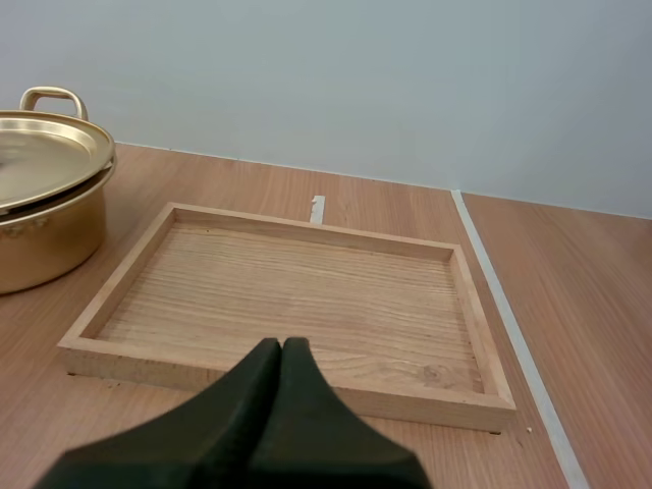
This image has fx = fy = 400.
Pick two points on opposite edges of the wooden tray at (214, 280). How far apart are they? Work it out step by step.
Actual size: about 26.0 cm
Edge pixels: (102, 285), (492, 341)
Apparent size = sqrt((492 - 102)^2 + (341 - 285)^2) = 394 px
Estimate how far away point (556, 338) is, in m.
0.305
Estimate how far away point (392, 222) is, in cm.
41.0
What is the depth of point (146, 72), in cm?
42.1
